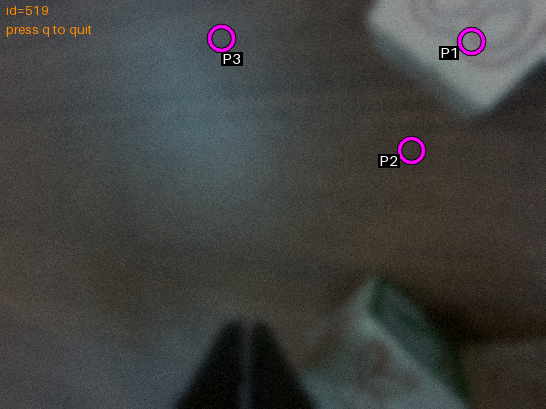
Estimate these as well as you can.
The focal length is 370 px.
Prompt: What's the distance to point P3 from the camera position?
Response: 12.0 cm

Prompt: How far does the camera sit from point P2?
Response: 10.6 cm

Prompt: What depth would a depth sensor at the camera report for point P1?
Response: 7.1 cm

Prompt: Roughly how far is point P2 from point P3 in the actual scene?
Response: 7.0 cm

